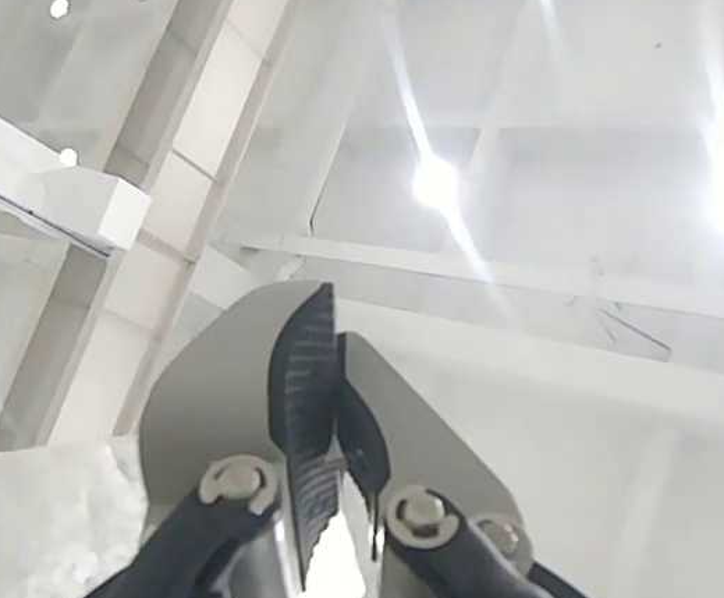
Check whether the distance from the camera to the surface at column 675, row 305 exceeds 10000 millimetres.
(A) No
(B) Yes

(A) No

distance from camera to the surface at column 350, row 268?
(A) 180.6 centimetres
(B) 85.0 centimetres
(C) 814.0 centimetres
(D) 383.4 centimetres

(C) 814.0 centimetres

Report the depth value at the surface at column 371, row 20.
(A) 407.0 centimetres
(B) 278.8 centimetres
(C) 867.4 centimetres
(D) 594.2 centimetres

(C) 867.4 centimetres

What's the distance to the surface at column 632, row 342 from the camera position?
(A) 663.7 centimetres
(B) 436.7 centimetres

(A) 663.7 centimetres

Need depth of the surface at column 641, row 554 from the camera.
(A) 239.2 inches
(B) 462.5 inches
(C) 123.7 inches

(A) 239.2 inches

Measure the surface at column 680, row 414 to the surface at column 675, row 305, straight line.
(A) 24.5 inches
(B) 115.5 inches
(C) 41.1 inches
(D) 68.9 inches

(C) 41.1 inches

